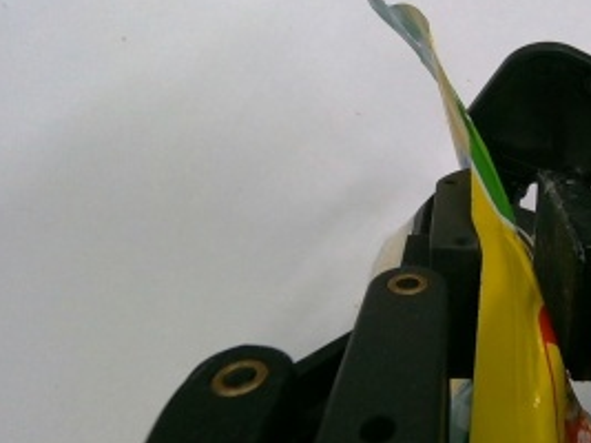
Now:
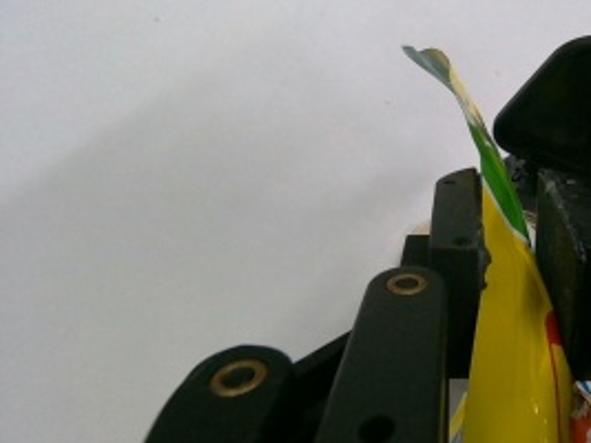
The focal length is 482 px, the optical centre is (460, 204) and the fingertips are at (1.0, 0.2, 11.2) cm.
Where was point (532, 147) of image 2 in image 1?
[496, 152]
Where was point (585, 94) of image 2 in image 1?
[539, 99]
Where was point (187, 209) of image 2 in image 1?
[166, 218]
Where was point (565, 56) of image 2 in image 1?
[516, 63]
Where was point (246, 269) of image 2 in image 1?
[230, 276]
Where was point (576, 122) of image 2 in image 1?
[535, 127]
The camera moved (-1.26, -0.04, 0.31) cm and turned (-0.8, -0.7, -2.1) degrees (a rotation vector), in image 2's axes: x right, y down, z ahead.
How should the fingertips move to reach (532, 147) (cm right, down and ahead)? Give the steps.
Match in image 1: (496, 152)
Lens distortion: small
Corrected for the turn = (496, 152) rotated by (0.8, 0.7, 2.1) degrees = (504, 147)
Shift in x = 504 - 532 = -28 px
Pixels from centre = 504 - 460 = 44 px
Depth = (focal length · move right - pixels from centre · move ahead) / shift = (482 · (-1.26) - 44 · 0.31) / (-28) = (-607.32 - 13.64) / (-28) = -620.96 / (-28) = 22.2 cm
Right of the camera = (x - centre x) · depth / focal length = (532 - 460) · 22.2 / 482 = 3.3 cm
Down from the camera = (y - centre y) · depth / focal length = (147 - 204) · 22.2 / 482 = -2.6 cm
Offset = (right, down, depth) - fingertips = (3.3, -2.6, 22.2) - (1.0, 0.2, 11.2) = (2.3, -2.8, 11.0) cm
Between the fingers? no
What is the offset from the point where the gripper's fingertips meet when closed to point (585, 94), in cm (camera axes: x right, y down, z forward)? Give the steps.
Match in image 1: (539, 99)
Lens distortion: small
Corrected for the turn = (539, 99) rotated by (0.8, 0.7, 2.1) degrees = (549, 95)
Shift in x = 549 - 585 = -36 px
Pixels from centre = 549 - 460 = 89 px
Depth = (focal length · move right - pixels from centre · move ahead) / shift = (482 · (-1.26) - 89 · 0.31) / (-36) = (-607.32 - 27.59) / (-36) = -634.91 / (-36) = 17.6 cm
Right of the camera = (x - centre x) · depth / focal length = (585 - 460) · 17.6 / 482 = 4.6 cm
Down from the camera = (y - centre y) · depth / focal length = (94 - 204) · 17.6 / 482 = -4.0 cm
Offset = (right, down, depth) - fingertips = (4.6, -4.0, 17.6) - (1.0, 0.2, 11.2) = (3.6, -4.2, 6.4) cm
Between the fingers? no
